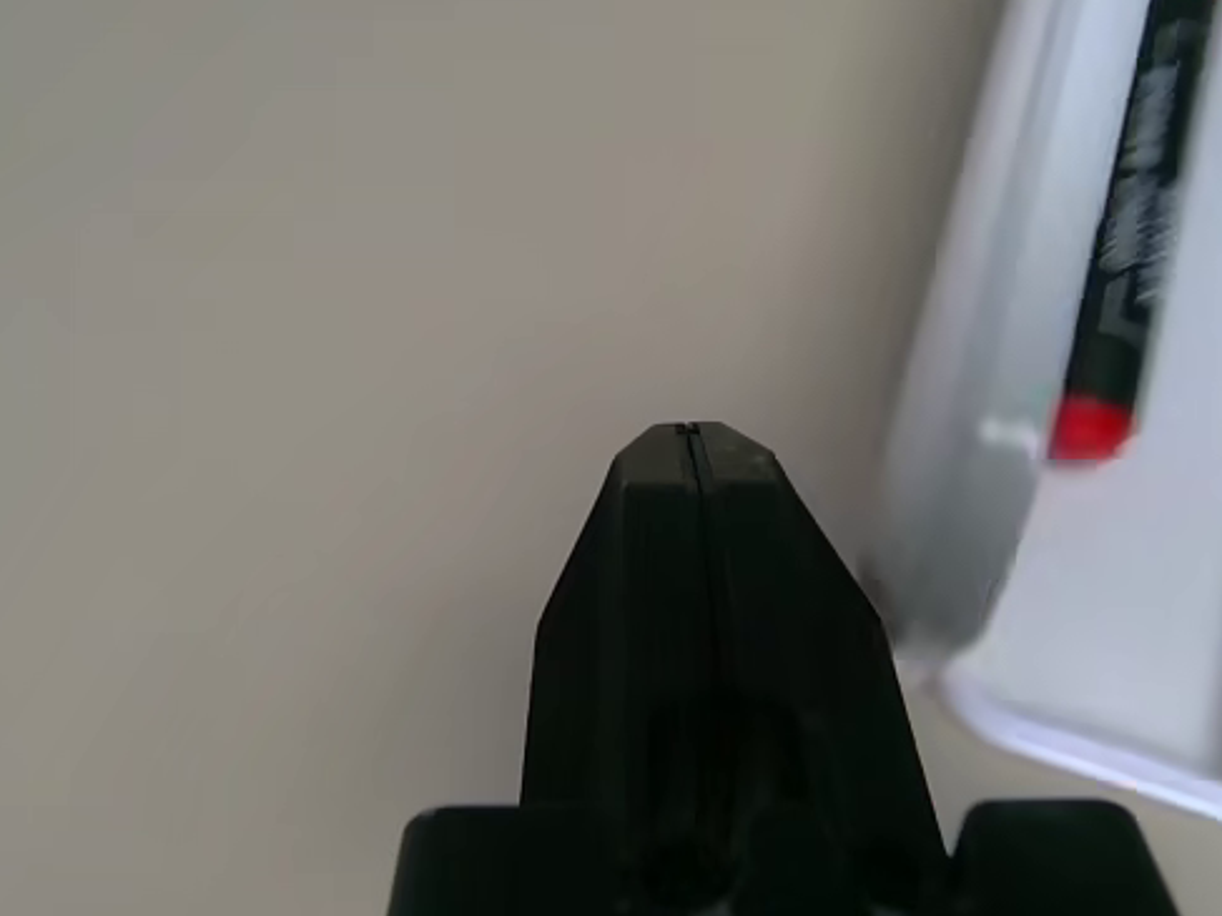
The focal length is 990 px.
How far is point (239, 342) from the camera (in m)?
0.224
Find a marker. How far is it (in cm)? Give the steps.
Pixel: (1130, 257)
Edges: (1117, 153), (1180, 167)
Span in pixels = sqrt((1180 - 1117)**2 + (167 - 153)**2) = 65 px
True span ~ 1.1 cm
Distance = focal length * true span / span in pixels = 990 * 1.1 / 65 = 16.8 cm
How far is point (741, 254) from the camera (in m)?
0.200
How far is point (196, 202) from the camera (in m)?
0.242
